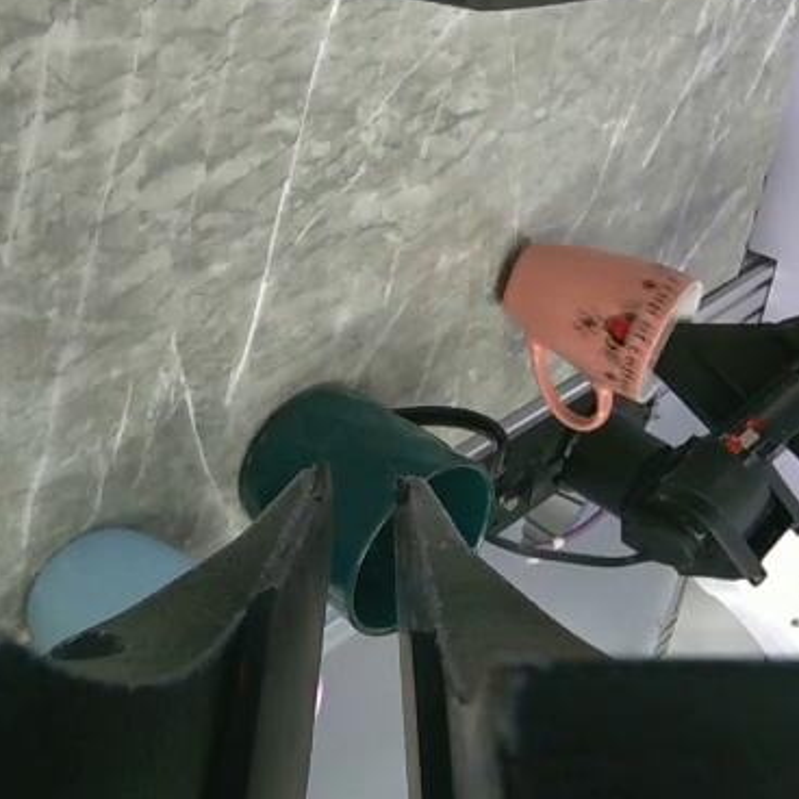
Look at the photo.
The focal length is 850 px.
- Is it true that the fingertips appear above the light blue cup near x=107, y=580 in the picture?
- yes
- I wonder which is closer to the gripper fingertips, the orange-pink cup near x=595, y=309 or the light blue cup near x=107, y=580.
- the light blue cup
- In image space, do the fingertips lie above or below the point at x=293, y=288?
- below
